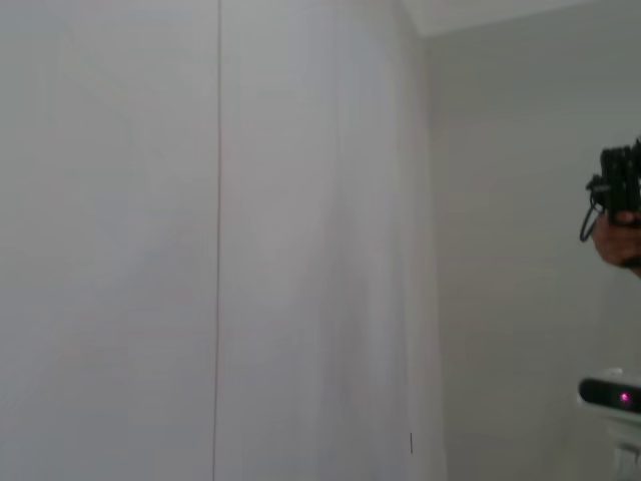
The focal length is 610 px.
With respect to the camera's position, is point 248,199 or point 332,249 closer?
point 248,199

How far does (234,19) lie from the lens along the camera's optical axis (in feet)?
2.433

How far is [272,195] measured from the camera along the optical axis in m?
0.785

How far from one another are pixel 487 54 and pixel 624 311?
773mm

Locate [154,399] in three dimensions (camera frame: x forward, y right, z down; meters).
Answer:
(0.541, -0.140, 0.137)

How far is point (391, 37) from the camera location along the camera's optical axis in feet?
4.680

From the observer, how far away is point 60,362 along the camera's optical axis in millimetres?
449

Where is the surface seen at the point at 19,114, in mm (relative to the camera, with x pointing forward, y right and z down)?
(437, -209, -91)

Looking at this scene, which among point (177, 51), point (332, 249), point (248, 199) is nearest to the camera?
point (177, 51)

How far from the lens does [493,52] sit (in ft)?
5.590

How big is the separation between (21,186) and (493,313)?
1.344 metres

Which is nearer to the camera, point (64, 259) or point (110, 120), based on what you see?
point (64, 259)

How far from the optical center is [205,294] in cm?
62.6

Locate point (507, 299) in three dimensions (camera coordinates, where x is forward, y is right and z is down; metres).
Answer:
(1.571, 0.496, 0.143)

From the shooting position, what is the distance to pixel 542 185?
158.6 cm

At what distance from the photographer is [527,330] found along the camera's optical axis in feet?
5.050

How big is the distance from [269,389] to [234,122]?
1.046 ft

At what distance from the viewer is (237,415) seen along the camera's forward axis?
0.661 meters

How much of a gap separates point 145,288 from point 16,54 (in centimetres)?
21.3

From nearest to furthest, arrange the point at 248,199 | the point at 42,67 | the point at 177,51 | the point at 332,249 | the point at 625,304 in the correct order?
the point at 42,67
the point at 177,51
the point at 248,199
the point at 332,249
the point at 625,304

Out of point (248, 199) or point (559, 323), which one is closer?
point (248, 199)

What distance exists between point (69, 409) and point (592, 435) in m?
1.334

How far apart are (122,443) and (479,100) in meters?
1.454
